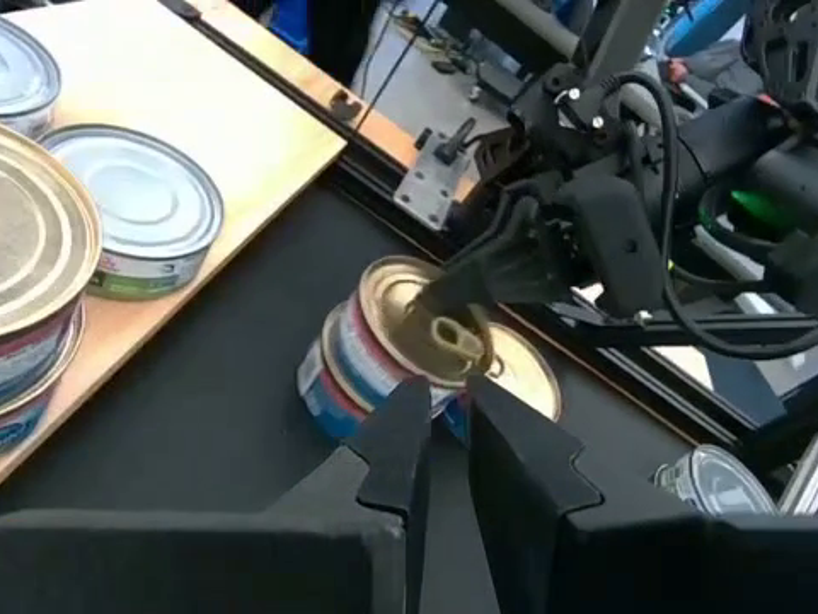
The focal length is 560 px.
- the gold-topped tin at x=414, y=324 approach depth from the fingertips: 16.5 cm
